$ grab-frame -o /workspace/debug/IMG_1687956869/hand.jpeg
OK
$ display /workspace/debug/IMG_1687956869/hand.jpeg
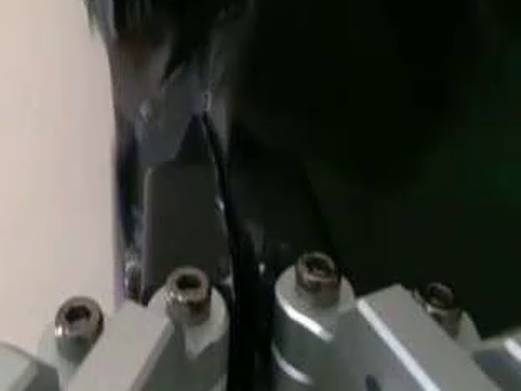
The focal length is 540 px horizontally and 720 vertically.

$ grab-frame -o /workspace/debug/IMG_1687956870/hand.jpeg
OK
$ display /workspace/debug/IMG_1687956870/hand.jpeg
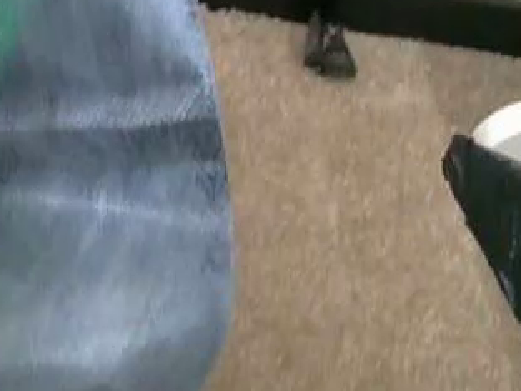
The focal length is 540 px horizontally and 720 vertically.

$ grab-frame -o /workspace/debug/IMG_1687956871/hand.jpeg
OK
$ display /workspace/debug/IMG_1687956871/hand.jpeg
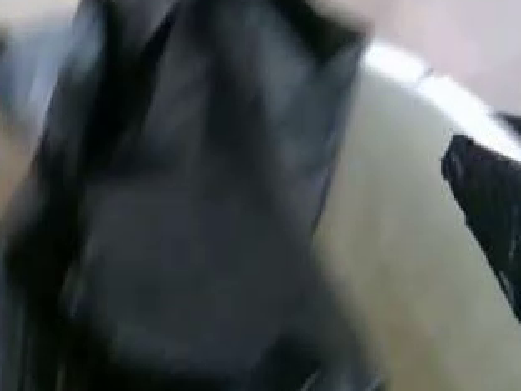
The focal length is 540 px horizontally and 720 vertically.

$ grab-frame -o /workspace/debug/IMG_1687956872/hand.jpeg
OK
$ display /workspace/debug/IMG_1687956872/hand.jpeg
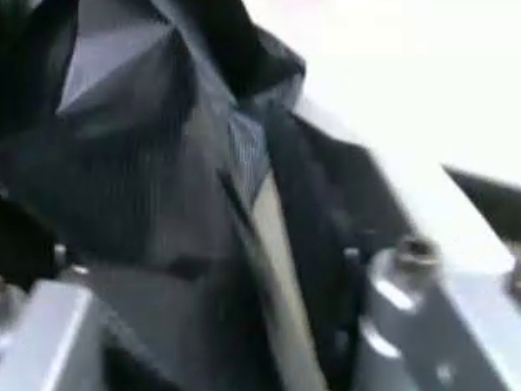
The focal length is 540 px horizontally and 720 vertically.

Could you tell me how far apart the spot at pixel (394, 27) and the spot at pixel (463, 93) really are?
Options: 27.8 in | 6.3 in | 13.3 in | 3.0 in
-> 3.0 in
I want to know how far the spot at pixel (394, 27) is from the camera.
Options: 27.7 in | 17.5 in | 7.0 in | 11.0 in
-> 17.5 in
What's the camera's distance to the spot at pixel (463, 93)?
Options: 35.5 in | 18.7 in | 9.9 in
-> 18.7 in
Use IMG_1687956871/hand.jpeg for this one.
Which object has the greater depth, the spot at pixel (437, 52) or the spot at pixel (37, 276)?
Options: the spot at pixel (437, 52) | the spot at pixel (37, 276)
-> the spot at pixel (437, 52)
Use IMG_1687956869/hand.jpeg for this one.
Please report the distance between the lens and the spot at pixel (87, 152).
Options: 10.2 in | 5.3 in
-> 10.2 in
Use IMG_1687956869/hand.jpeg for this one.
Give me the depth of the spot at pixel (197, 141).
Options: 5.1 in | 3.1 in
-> 5.1 in
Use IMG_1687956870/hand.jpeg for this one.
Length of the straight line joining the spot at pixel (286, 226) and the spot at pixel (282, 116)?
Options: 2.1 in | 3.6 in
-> 3.6 in
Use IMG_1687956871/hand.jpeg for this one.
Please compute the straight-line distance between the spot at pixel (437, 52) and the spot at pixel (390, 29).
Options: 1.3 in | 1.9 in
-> 1.9 in
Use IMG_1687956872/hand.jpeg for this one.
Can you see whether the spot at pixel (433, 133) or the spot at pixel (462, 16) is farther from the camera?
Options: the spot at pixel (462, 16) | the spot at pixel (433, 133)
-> the spot at pixel (433, 133)
